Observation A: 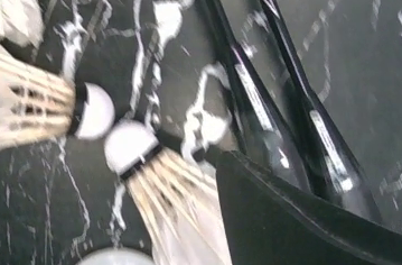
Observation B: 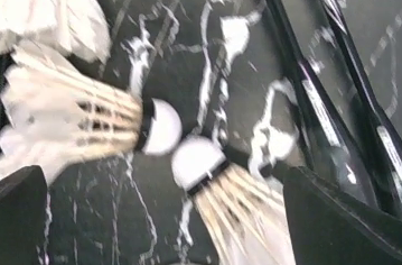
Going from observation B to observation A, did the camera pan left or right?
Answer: right
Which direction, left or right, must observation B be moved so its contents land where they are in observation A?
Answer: left
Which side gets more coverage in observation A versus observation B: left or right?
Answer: right
